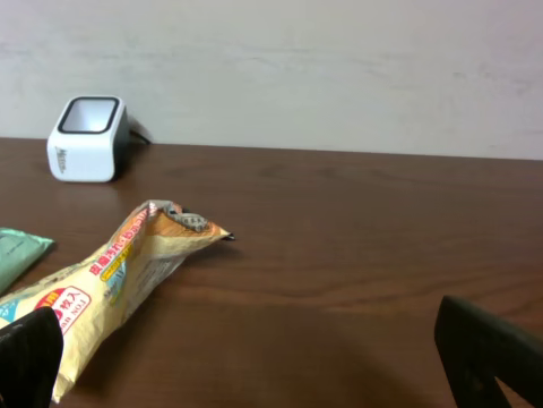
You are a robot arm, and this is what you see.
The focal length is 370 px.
To hold on to the yellow snack bag at (x=94, y=292) for as long as possible while panning, which way should the camera go, left or right?

left

The white barcode scanner should sit in the middle of the final image. Adding canvas is not allowed, only trimming: which side, left or right?

right

Would swinging the camera right bring the white barcode scanner closer to the middle of the image?

no

